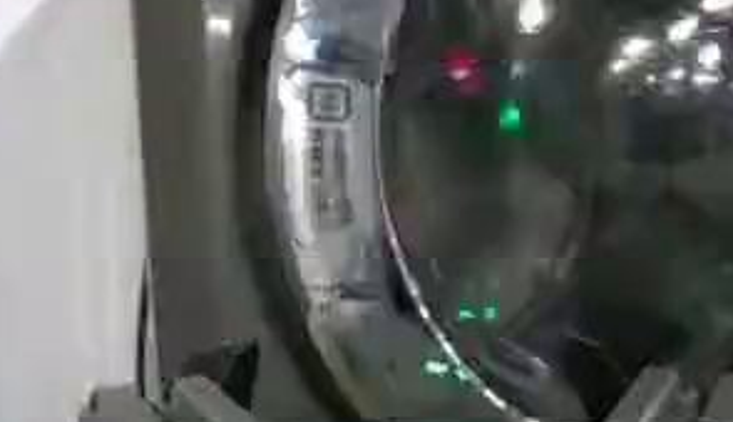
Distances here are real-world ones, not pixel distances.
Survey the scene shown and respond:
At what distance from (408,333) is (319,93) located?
6.36 inches

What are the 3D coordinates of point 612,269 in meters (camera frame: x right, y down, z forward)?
(0.185, 0.044, 0.617)

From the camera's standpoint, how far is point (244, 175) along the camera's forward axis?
531 mm

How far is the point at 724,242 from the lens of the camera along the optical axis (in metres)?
0.615

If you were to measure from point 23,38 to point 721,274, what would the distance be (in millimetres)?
1176

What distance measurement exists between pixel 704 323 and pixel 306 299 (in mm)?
310

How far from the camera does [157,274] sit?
0.539m

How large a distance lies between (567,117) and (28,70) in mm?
1046

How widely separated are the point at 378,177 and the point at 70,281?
98.2cm

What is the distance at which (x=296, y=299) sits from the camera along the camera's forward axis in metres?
0.516

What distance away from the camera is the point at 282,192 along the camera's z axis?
523 mm

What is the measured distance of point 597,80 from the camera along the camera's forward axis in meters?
0.615

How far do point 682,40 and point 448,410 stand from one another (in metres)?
0.328

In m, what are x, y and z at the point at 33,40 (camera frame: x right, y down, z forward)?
(-0.557, -0.286, 1.369)

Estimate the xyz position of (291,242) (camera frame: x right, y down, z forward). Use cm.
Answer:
(-4.6, 1.9, 51.8)

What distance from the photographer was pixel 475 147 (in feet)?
1.991

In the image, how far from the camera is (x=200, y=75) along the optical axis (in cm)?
52.7

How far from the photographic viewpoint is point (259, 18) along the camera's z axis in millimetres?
530
